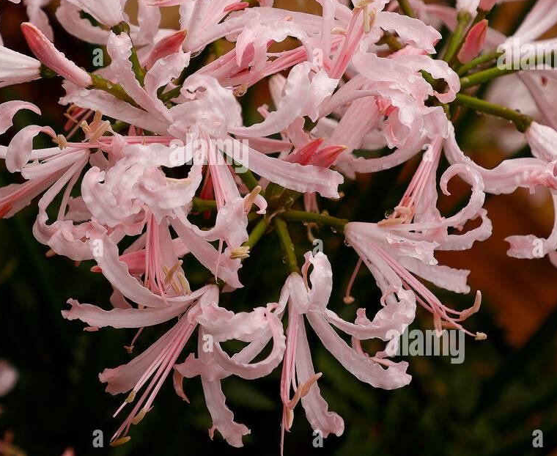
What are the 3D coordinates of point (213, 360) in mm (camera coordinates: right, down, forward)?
(-28, 57, 392)

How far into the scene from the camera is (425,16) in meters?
0.49

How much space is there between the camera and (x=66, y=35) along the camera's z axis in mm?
1283

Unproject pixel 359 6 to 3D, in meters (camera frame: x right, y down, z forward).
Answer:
(0.03, -0.09, 0.38)

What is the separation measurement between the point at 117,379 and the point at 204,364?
54 millimetres

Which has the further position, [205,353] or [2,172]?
[2,172]

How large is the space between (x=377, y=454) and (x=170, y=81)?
0.53 metres

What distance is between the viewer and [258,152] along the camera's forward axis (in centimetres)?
39

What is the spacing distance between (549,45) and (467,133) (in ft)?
0.55

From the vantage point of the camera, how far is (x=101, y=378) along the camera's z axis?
417mm

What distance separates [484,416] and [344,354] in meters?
0.49

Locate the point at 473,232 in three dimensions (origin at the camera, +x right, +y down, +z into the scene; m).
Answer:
(0.08, 0.00, 0.40)

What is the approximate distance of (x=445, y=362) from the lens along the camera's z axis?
91cm

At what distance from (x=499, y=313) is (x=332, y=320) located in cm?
71

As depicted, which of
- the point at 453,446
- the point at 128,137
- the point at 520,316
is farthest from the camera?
the point at 520,316

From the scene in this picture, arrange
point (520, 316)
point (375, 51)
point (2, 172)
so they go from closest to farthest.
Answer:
point (375, 51) → point (2, 172) → point (520, 316)

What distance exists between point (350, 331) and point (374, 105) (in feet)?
0.32

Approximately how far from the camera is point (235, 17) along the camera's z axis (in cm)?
39

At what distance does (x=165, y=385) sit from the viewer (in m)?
0.60

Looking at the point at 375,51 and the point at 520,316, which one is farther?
the point at 520,316

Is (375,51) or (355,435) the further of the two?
(355,435)

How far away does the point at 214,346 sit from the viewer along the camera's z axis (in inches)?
15.1

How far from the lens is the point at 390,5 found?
0.49m
